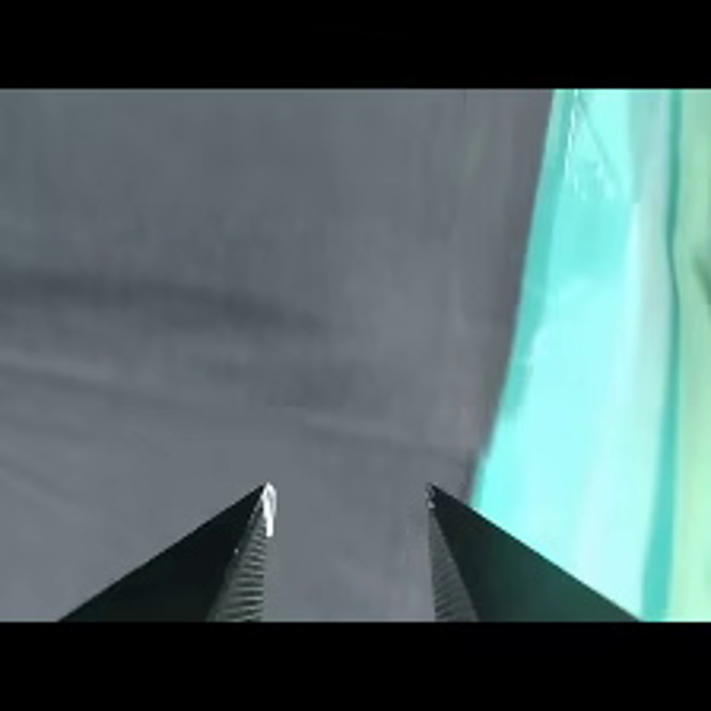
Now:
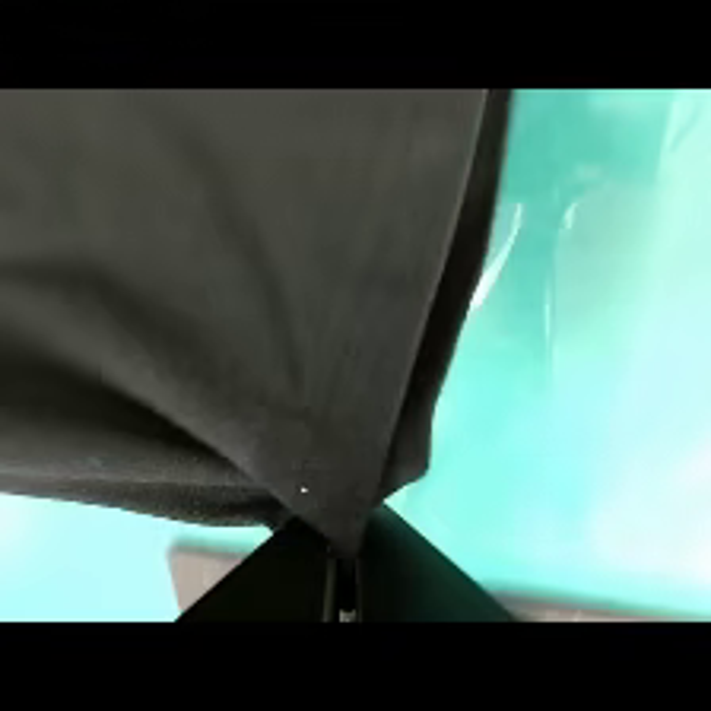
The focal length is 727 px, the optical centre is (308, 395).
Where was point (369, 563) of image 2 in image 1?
on the gripper
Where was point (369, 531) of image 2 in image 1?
on the gripper
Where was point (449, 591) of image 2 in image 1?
on the gripper
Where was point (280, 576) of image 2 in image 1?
on the gripper
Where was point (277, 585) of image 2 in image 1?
on the gripper
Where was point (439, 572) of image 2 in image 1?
on the gripper
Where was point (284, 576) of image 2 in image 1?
on the gripper
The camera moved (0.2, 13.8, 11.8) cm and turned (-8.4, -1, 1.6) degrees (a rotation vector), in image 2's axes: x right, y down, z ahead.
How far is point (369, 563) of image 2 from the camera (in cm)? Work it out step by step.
Match in image 1: it moves with the camera, so can't triangulate
Depth by eye ≈ 12.4 cm
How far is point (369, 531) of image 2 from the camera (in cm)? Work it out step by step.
Match in image 1: it moves with the camera, so can't triangulate
Depth by eye ≈ 13.6 cm
